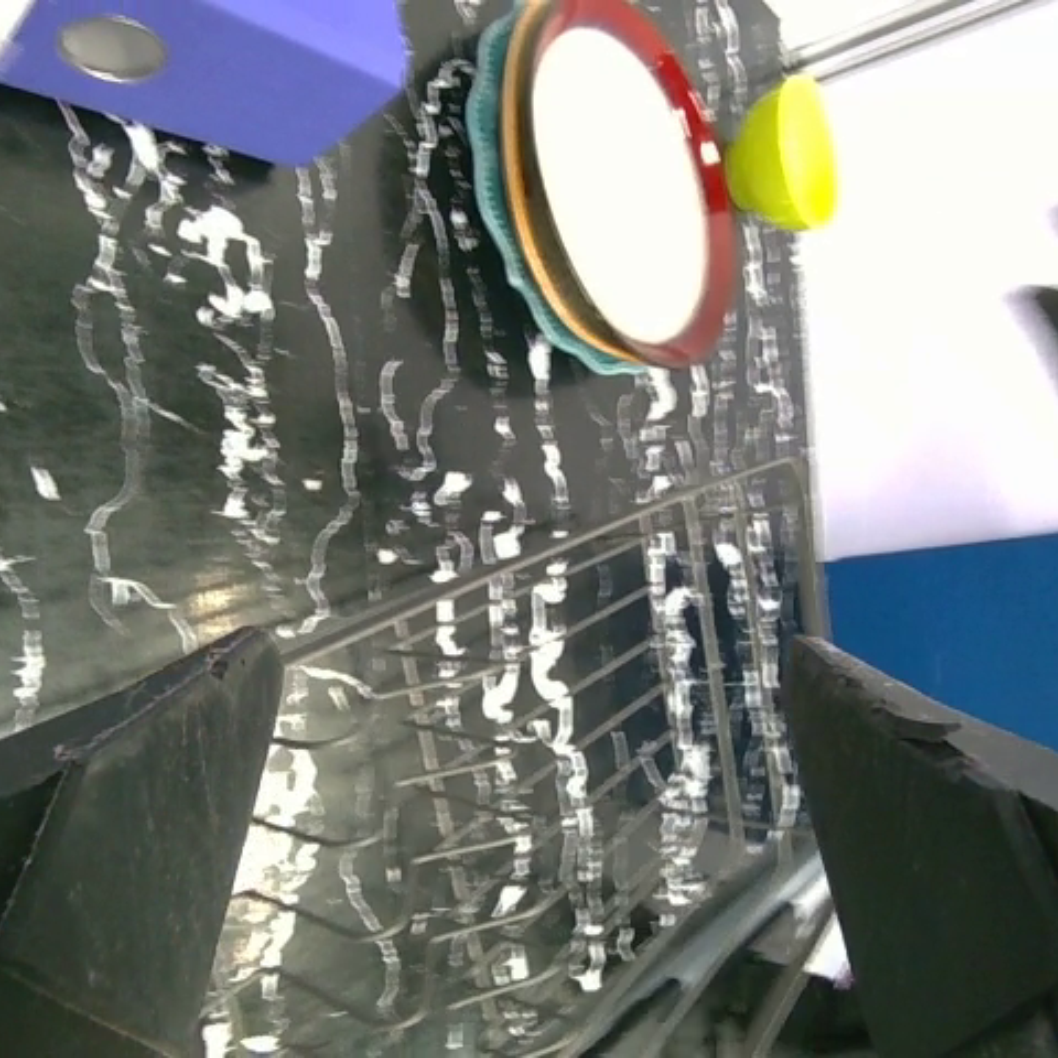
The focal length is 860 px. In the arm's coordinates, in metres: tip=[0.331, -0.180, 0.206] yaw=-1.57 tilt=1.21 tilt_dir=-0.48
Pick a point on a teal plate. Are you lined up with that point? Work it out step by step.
Teal plate: at (481, 111)
Spot straight below the gripper: (68, 636)
Error right in the image ≈ 0.154 m
Error up in the image ≈ 0.245 m
Image right, in the arm's axes = (cos(yaw), sin(yaw)) = (cos(-1.57), sin(-1.57)) = (0.001, -1.000)
Image up, in the arm's axes = (-sin(yaw), cos(yaw)) = (1.000, 0.001)
Move = error right * image right + error up * image up = 0.154 * (0.001, -1.000) + 0.245 * (1.000, 0.001) = (0.245, -0.154) m
New position = tip + move = (0.331, -0.180) + (0.245, -0.154) = (0.576, -0.334) m
Length of the move = sqrt(0.245^2 + (-0.154)^2) = 0.289 m
Lined up (within 0.02 m)? 0.289 >= 0.02, so no
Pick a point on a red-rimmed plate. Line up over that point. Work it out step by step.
Red-rimmed plate: at (627, 155)
Spot straight below the gripper: (68, 636)
Error right in the image ≈ 0.280 m
Error up in the image ≈ 0.283 m
Image right, in the arm's axes = (cos(yaw), sin(yaw)) = (cos(-1.57), sin(-1.57)) = (0.001, -1.000)
Image up, in the arm's axes = (-sin(yaw), cos(yaw)) = (1.000, 0.001)
Move = error right * image right + error up * image up = 0.280 * (0.001, -1.000) + 0.283 * (1.000, 0.001) = (0.283, -0.280) m
New position = tip + move = (0.331, -0.180) + (0.283, -0.280) = (0.614, -0.460) m
Length of the move = sqrt(0.283^2 + (-0.280)^2) = 0.398 m
Lined up to begin with (within 0.02 m)? 0.398 >= 0.02, so no
